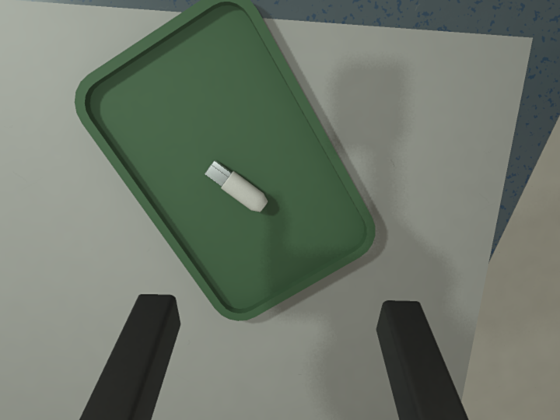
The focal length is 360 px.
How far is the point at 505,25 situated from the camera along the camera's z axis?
0.252 metres

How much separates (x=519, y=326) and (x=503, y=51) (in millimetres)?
1163

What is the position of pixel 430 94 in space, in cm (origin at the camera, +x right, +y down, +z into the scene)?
(11.0, -8.5, 26.0)

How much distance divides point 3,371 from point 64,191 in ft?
0.544

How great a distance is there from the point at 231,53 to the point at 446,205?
19.8 centimetres

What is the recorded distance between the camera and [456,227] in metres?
0.285

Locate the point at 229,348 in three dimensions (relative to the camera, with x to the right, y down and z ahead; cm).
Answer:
(-4.3, 11.7, 30.0)

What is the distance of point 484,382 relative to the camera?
1170 millimetres

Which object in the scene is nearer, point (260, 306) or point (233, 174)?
point (233, 174)

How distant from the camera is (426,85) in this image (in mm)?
259

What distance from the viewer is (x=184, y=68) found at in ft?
0.806

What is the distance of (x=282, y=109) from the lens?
0.255 metres

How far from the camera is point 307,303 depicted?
294 millimetres

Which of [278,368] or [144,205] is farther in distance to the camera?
[278,368]

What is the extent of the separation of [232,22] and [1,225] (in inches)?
8.93

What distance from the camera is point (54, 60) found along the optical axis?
243 mm

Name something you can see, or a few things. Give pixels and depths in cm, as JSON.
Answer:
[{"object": "tray", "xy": [240, 124], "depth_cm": 25.6}, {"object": "plug", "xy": [237, 187], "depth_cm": 25.4}]

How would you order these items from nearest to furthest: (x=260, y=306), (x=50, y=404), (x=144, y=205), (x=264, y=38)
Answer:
(x=264, y=38) < (x=144, y=205) < (x=260, y=306) < (x=50, y=404)
